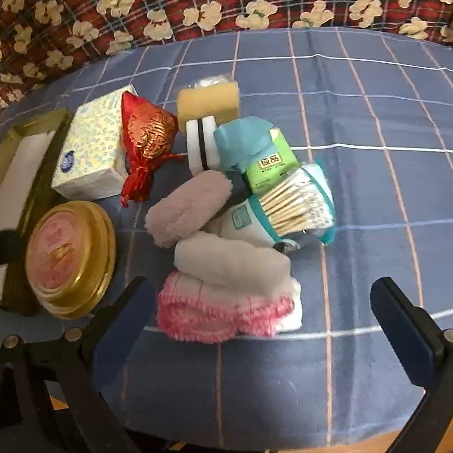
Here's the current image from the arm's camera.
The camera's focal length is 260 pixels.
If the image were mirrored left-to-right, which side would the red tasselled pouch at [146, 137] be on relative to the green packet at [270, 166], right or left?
Right
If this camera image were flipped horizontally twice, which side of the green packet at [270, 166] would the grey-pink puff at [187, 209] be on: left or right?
Left
